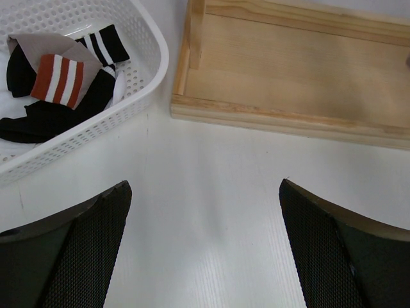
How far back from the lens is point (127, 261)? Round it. Approx. 35cm.
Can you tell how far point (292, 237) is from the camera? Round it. Approx. 13cm.
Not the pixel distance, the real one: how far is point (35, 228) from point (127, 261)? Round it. Approx. 30cm.
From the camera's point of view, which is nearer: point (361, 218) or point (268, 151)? Point (361, 218).
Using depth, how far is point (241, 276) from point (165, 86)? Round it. Approx. 32cm.
